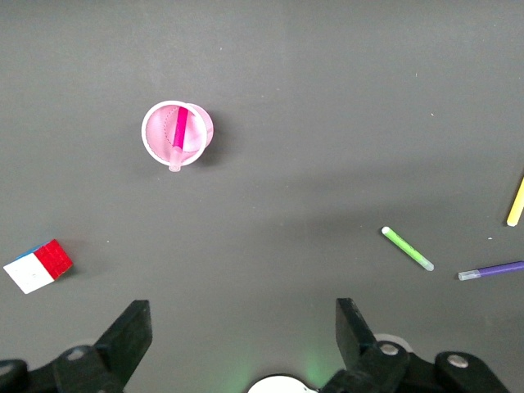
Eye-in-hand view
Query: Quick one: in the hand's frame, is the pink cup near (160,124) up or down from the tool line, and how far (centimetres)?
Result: up 15
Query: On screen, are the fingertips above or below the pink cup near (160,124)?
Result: below
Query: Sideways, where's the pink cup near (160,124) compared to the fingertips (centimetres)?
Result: left 15
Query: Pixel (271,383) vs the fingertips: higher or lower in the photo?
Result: lower
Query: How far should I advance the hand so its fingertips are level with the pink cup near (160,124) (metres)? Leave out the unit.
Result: 0.34
